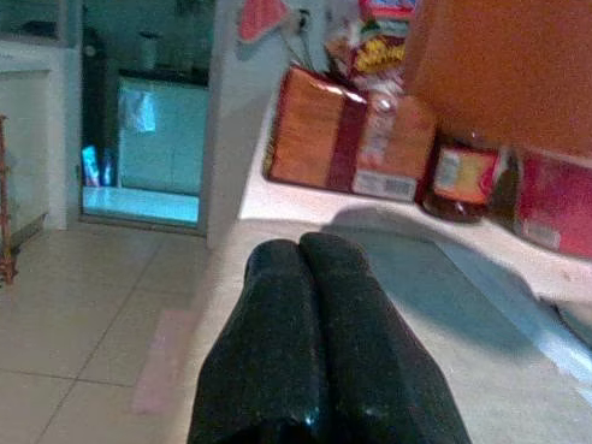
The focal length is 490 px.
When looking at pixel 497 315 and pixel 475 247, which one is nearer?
pixel 497 315

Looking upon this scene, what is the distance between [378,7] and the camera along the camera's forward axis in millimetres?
433

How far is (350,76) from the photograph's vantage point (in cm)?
50.0

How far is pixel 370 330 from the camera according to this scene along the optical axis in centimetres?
6.6

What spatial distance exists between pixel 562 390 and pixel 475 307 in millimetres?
80

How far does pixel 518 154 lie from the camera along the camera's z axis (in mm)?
477

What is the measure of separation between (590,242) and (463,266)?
0.448 feet

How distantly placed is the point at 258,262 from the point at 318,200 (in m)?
0.415

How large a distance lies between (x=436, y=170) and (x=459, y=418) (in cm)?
45.7

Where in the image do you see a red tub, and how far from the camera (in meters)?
(586, 202), 0.425 meters

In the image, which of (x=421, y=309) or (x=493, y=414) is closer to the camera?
(x=493, y=414)

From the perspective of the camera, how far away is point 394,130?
1.662 feet

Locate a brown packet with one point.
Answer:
(339, 143)

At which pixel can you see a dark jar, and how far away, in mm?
[460,178], 479 mm

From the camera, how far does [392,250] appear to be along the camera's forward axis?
0.392 metres

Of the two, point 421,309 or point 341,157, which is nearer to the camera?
point 421,309

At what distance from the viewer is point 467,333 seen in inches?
11.11

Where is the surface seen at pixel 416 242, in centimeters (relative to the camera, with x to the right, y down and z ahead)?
(10.1, 1.7, 42.0)

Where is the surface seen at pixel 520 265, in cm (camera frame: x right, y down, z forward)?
(18.1, 3.5, 40.8)

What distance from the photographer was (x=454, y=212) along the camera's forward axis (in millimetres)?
489
